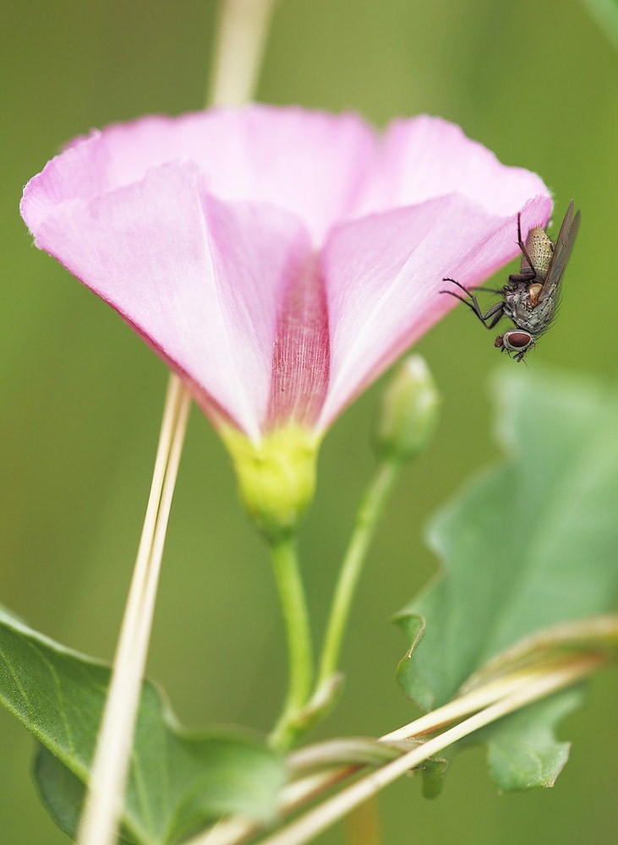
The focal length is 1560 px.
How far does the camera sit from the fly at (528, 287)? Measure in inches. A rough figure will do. 3 in
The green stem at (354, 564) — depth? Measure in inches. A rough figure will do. 3 in
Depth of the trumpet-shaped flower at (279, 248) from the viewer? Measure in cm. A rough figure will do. 6 cm
